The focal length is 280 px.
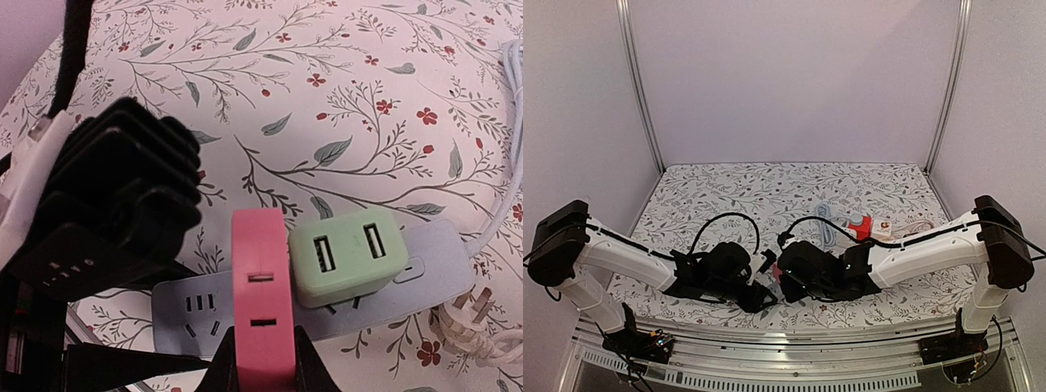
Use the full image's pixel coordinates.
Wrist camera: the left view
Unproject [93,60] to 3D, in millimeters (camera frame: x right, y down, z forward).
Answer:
(-216, -171, 283)

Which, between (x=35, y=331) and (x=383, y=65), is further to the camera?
(x=383, y=65)

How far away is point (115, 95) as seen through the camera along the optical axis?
0.816ft

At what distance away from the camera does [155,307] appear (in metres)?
0.137

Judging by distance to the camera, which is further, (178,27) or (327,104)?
(178,27)

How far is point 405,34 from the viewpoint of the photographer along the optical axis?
0.695ft

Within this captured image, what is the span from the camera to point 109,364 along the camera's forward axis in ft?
0.257

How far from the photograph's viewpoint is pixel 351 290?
3.51 inches

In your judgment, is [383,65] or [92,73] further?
[92,73]

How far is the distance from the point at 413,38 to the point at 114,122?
274 millimetres

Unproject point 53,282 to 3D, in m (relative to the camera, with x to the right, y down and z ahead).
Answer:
(-0.045, 0.019, 0.047)

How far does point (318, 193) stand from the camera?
180 millimetres

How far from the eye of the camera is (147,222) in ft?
0.141

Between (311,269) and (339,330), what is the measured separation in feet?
0.153

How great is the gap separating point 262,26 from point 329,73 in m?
0.092

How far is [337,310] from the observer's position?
0.113m

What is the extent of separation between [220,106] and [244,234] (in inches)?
6.37
